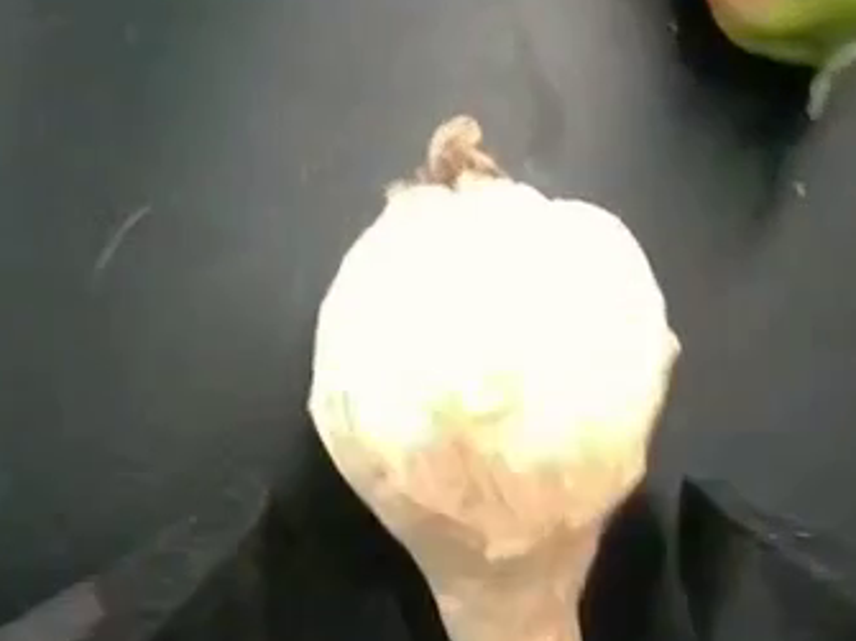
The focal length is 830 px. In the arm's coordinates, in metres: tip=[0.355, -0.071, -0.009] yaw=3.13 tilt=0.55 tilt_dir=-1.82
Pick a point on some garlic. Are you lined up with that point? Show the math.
Garlic: at (494, 338)
Where the gripper would land: (484, 512)
Gap right in the picture ≈ -0.008 m
Gap up in the picture ≈ 0.014 m
Picture right, in the arm's axes = (cos(yaw), sin(yaw)) = (cos(3.13), sin(3.13)) = (-1.000, 0.012)
Picture up, in the arm's axes = (-sin(yaw), cos(yaw)) = (-0.012, -1.000)
Move = gap right · picture right + gap up · picture up = -0.008 · (-1.000, 0.012) + 0.014 · (-0.012, -1.000) = (0.008, -0.014) m
New position = tip + move = (0.355, -0.071) + (0.008, -0.014) = (0.363, -0.085) m
Length of the move = √(0.008² + (-0.014)²) = 0.016 m
Lined up (within 0.02 m)? 0.016 < 0.02, so yes
